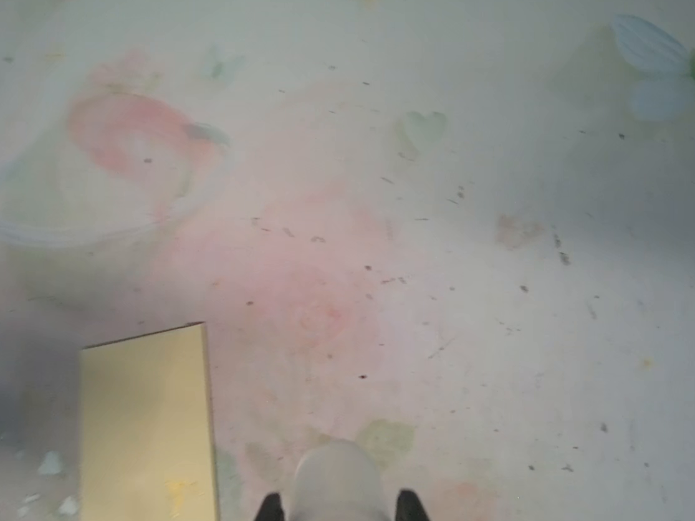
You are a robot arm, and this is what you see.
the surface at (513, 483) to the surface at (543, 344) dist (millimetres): 84
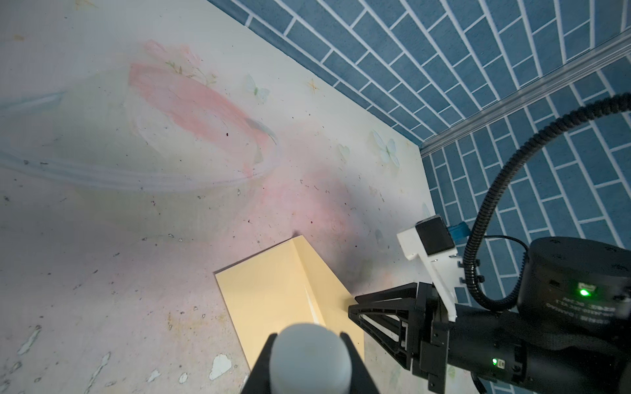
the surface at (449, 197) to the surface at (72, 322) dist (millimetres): 832
